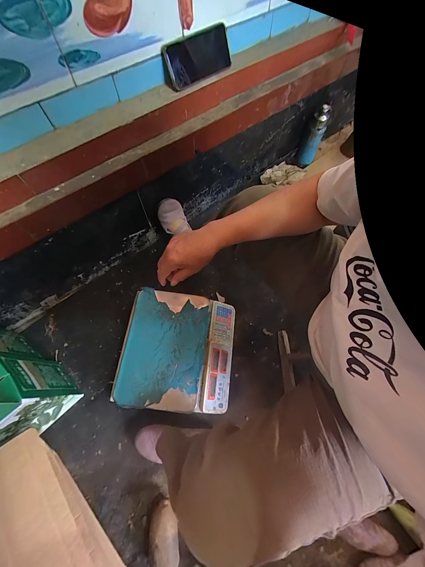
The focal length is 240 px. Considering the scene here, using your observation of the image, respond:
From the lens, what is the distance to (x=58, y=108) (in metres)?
0.453

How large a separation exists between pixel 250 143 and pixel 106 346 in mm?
824

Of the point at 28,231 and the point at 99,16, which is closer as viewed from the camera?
the point at 99,16

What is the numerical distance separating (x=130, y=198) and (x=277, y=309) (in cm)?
57.5

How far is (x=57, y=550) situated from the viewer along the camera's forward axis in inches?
16.06

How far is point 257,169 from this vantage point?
3.125 ft

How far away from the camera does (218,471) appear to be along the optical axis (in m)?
0.278

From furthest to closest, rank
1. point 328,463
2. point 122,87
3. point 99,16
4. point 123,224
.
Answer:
point 123,224 → point 122,87 → point 99,16 → point 328,463

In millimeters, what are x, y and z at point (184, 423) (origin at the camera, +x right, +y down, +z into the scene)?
(-77, 390, 661)

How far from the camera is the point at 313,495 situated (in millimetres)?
274

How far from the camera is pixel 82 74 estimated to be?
1.399ft

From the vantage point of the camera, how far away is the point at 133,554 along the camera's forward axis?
0.577m

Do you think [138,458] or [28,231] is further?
[138,458]

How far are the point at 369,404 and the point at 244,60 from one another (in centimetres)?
73.8

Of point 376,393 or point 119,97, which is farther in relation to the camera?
point 119,97

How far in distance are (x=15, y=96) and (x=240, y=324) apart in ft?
2.418

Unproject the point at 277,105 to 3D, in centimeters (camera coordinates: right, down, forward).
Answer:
(18.8, -51.2, 68.2)

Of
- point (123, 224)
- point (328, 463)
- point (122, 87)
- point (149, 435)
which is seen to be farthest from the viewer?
point (123, 224)

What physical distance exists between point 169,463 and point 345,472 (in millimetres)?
273

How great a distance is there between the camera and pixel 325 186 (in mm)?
364

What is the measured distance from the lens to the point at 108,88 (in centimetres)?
48.5

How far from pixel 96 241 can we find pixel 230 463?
2.158ft

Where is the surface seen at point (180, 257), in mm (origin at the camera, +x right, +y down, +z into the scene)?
(-54, -44, 399)
